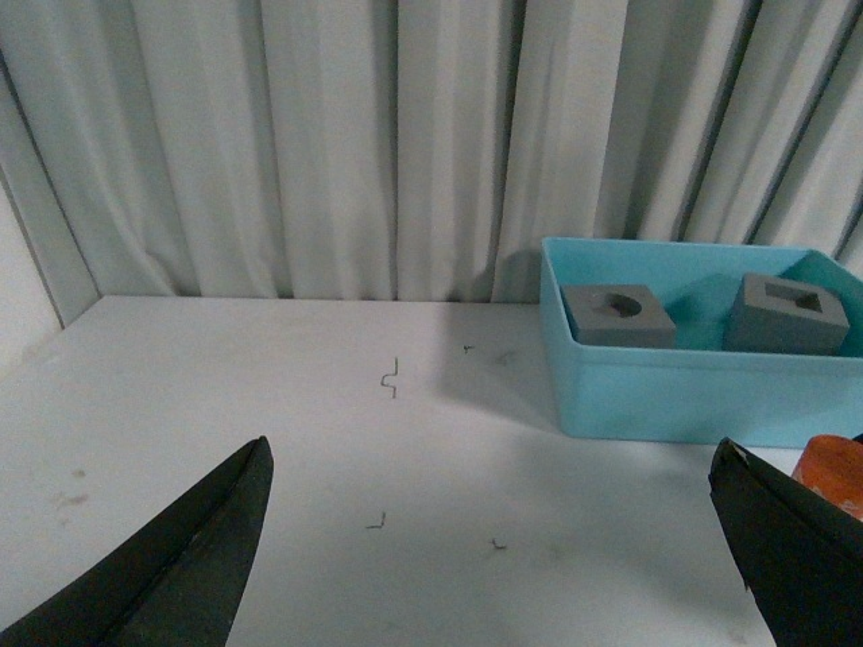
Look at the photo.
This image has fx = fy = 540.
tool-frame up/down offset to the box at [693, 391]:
Down by 19.2 cm
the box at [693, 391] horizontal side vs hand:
Right
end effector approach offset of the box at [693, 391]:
27.8 cm
